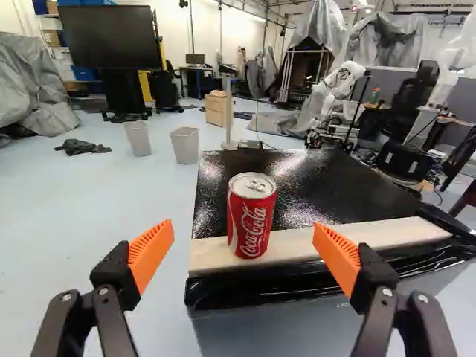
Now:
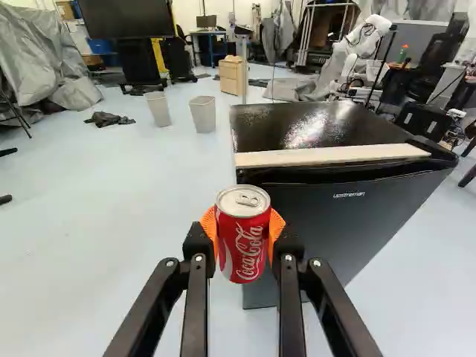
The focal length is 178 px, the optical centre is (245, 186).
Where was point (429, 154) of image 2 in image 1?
[450, 234]
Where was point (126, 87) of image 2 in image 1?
[107, 114]
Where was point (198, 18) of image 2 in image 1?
[187, 55]
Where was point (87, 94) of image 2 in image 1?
[63, 119]
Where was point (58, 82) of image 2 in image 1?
[32, 106]
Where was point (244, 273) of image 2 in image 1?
moved
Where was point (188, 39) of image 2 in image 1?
[177, 73]
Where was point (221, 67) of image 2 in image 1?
[207, 100]
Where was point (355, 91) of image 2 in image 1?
[334, 129]
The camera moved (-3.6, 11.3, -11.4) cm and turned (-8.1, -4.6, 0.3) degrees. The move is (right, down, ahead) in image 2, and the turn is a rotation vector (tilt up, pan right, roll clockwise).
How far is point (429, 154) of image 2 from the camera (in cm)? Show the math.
In image 1: (450, 234)
Lens distortion: too large to triangulate
Estimated depth: about 38.4 cm
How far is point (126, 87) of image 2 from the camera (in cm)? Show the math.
In image 1: (107, 114)
Lens distortion: small
Corrected for the turn = (107, 114) rotated by (8.1, 4.6, -0.3) degrees = (120, 89)
Shift in x = 120 - 126 = -6 px, too small to triangulate
Estimated depth: about 413.9 cm
